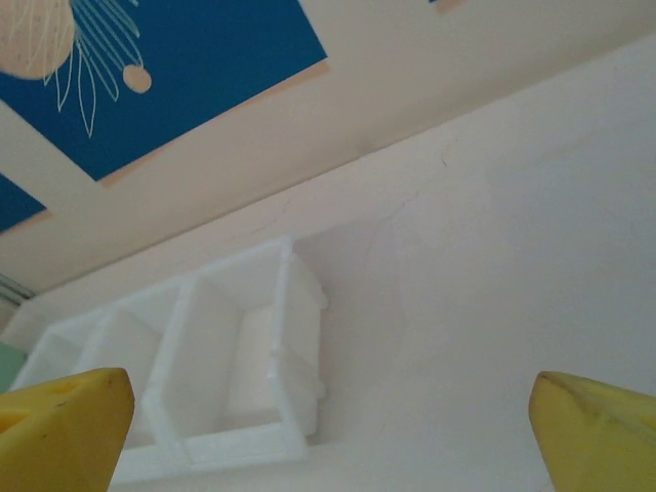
Input: Can you tell me which is farther away, pixel (379, 72) or pixel (131, 398)?
Output: Pixel (379, 72) sits farther back.
Input: What is the distance between the camera and pixel (417, 122)?
Output: I'd estimate 20.8in.
Input: Could you tell me how far apart pixel (257, 161) and pixel (175, 165) really are?
Output: Somewhere around 5.0in.
Input: Could you estimate how far pixel (175, 165) is from the camera?
Output: Its depth is about 23.7in.
Input: How far off is pixel (18, 413) from whoever took this picture?
Output: Pixel (18, 413) sits about 2.8in away.
Input: am i right that pixel (597, 449) is further from camera than pixel (257, 161)
Output: no
